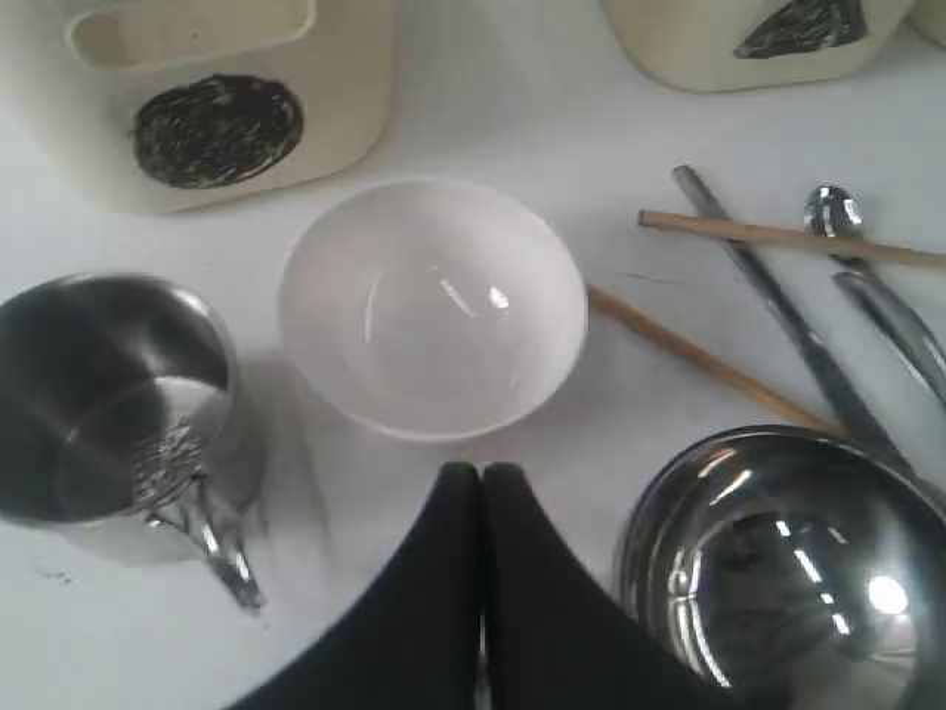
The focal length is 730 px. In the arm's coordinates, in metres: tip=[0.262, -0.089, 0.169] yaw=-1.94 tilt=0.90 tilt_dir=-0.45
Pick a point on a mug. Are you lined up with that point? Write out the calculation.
Mug: pixel (120, 401)
Where the gripper would land if lowered vertically: (427, 644)
Error right in the picture ~ -0.122 m
Error up in the picture ~ 0.085 m
Picture right, in the arm's axes = (cos(yaw), sin(yaw)) = (cos(-1.94), sin(-1.94)) = (-0.361, -0.933)
Picture up, in the arm's axes = (-sin(yaw), cos(yaw)) = (0.933, -0.361)
Move = error right * picture right + error up * picture up = -0.122 * (-0.361, -0.933) + 0.085 * (0.933, -0.361) = (0.123, 0.083) m
Target = tip + move = (0.262, -0.089) + (0.123, 0.083) = (0.385, -0.006) m
Length of the move = sqrt(0.123**2 + 0.083**2) = 0.148 m
Lined up (within 0.02 m)? 0.148 >= 0.02, so no
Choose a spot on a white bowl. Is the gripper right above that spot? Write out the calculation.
White bowl: pixel (432, 303)
Where the gripper would land if lowered vertically: (427, 644)
Error right in the picture ~ -0.002 m
Error up in the picture ~ 0.142 m
Picture right, in the arm's axes = (cos(yaw), sin(yaw)) = (cos(-1.94), sin(-1.94)) = (-0.361, -0.933)
Picture up, in the arm's axes = (-sin(yaw), cos(yaw)) = (0.933, -0.361)
Move = error right * picture right + error up * picture up = -0.002 * (-0.361, -0.933) + 0.142 * (0.933, -0.361) = (0.133, -0.049) m
Target = tip + move = (0.262, -0.089) + (0.133, -0.049) = (0.395, -0.138) m
Length of the move = sqrt(0.133**2 + (-0.049)**2) = 0.142 m
Lined up (within 0.02 m)? 0.142 >= 0.02, so no
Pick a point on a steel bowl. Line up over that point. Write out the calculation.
Steel bowl: pixel (784, 568)
Where the gripper would land if lowered vertically: (427, 644)
Error right in the picture ~ 0.115 m
Error up in the picture ~ 0.020 m
Picture right, in the arm's axes = (cos(yaw), sin(yaw)) = (cos(-1.94), sin(-1.94)) = (-0.361, -0.933)
Picture up, in the arm's axes = (-sin(yaw), cos(yaw)) = (0.933, -0.361)
Move = error right * picture right + error up * picture up = 0.115 * (-0.361, -0.933) + 0.020 * (0.933, -0.361) = (-0.023, -0.115) m
Target = tip + move = (0.262, -0.089) + (-0.023, -0.115) = (0.239, -0.204) m
Length of the move = sqrt((-0.023)**2 + (-0.115)**2) = 0.117 m
Lined up to begin with (within 0.02 m)? 0.117 >= 0.02, so no
